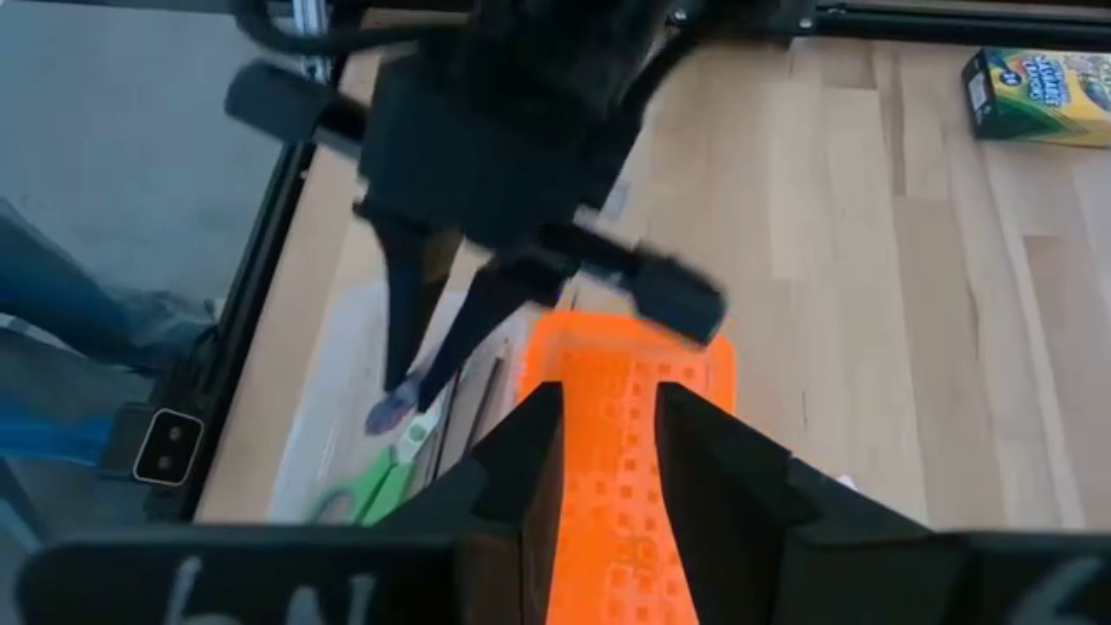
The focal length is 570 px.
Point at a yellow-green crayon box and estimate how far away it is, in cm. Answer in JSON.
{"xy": [1038, 92], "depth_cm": 44.2}
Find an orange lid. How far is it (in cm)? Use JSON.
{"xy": [608, 355], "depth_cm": 39.7}
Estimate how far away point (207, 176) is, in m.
1.448
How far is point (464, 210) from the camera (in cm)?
14.6
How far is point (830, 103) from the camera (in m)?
0.483
